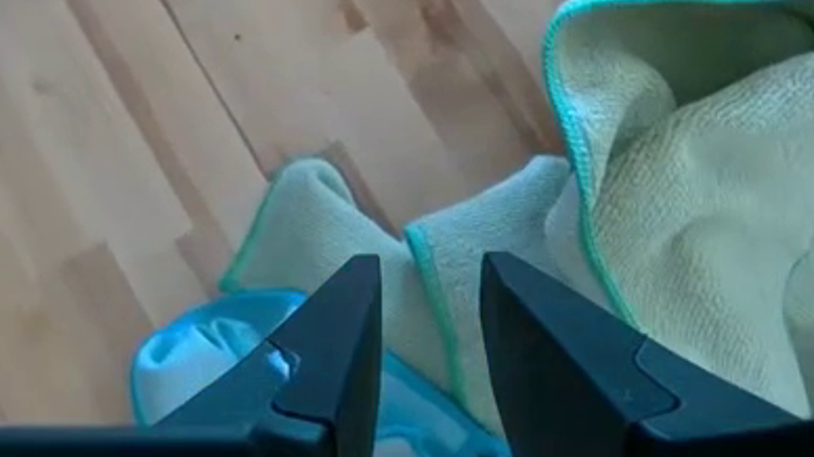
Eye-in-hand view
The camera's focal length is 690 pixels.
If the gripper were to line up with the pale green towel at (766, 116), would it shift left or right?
right
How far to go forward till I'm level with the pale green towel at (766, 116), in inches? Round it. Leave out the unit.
4
